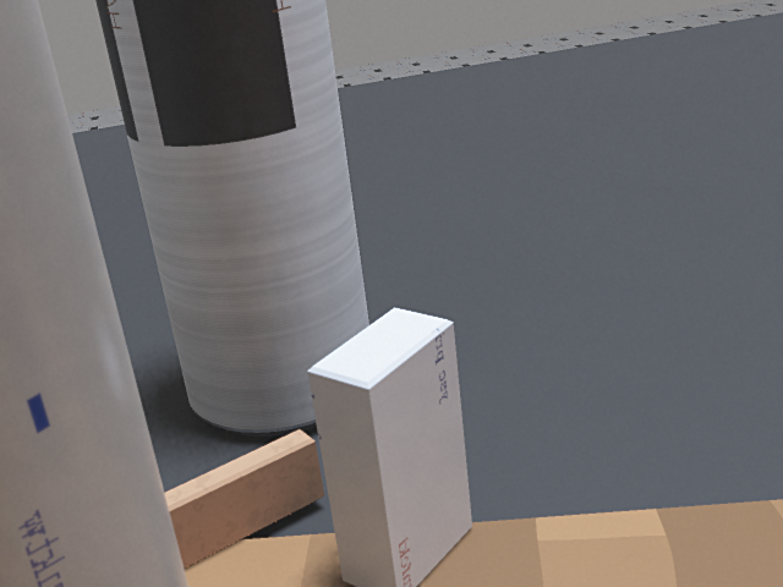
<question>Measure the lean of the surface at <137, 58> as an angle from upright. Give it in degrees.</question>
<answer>0</answer>
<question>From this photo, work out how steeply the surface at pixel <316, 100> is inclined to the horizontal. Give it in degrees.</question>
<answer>90</answer>
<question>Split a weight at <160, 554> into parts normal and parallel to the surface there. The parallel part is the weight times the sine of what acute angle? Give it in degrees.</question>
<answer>90</answer>
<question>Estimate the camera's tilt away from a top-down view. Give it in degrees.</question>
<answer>64</answer>
